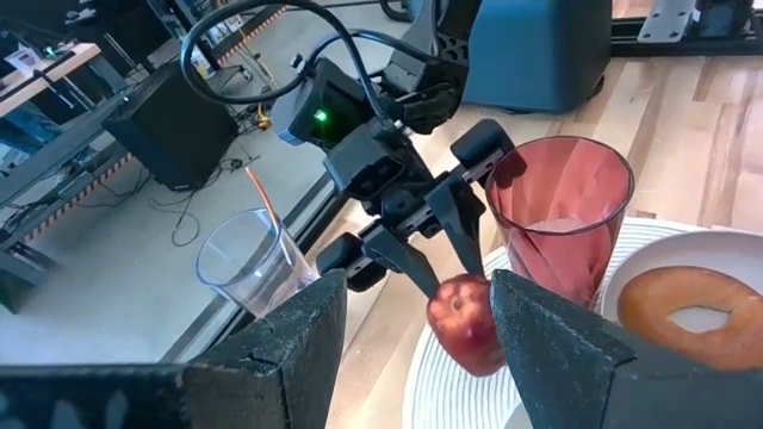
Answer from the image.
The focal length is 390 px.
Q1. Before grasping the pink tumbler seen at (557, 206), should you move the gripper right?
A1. Yes.

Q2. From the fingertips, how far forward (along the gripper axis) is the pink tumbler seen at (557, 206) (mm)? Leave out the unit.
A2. 198

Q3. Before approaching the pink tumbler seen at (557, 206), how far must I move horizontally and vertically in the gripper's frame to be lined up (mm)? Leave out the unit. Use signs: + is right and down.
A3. 128, 42

